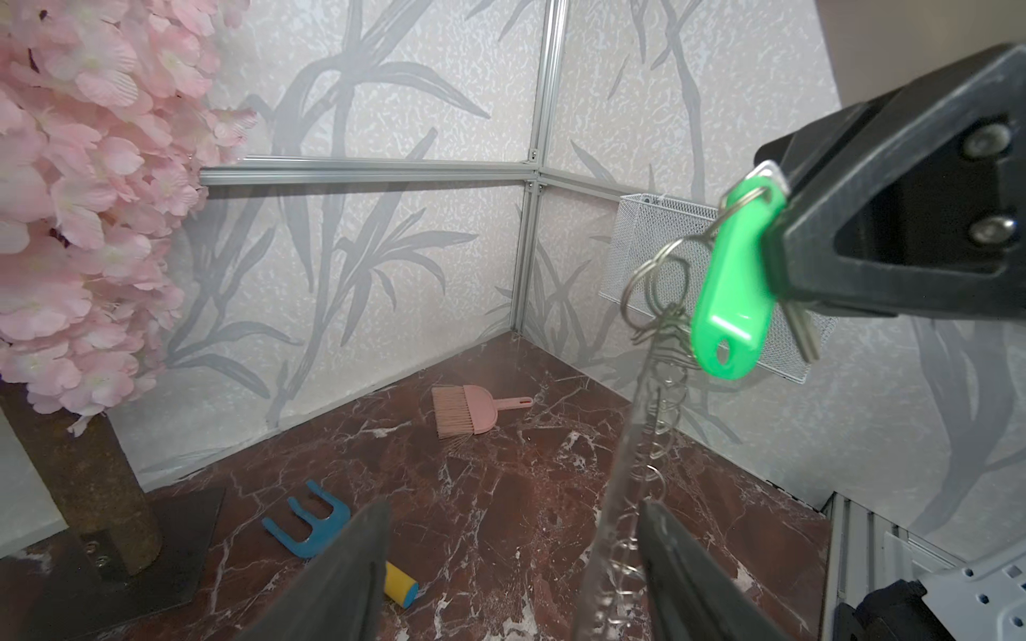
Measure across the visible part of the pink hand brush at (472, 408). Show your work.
Real span ~ 19.2 cm
Edge pixels: (435, 413), (532, 401)
Apparent span = sqrt((532 - 435)**2 + (413 - 401)**2) = 98 px
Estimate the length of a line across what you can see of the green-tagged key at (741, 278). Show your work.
Real span ~ 4.8 cm
Edge pixels: (715, 376), (770, 178)
Apparent span = sqrt((770 - 715)**2 + (376 - 178)**2) = 205 px
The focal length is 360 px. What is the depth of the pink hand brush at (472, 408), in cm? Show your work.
Depth = focal length * real span / apparent span = 360 * 19.2 / 98 = 70.5 cm
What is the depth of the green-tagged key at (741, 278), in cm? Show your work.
Depth = focal length * real span / apparent span = 360 * 4.8 / 205 = 8.4 cm
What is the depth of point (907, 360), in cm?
52.2
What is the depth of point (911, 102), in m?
0.09
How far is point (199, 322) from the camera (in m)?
0.50
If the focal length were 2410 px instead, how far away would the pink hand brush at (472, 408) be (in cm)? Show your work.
Depth = focal length * real span / apparent span = 2410 * 19.2 / 98 = 472.2 cm
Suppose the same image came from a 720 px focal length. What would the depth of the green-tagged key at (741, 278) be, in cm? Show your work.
Depth = focal length * real span / apparent span = 720 * 4.8 / 205 = 16.9 cm
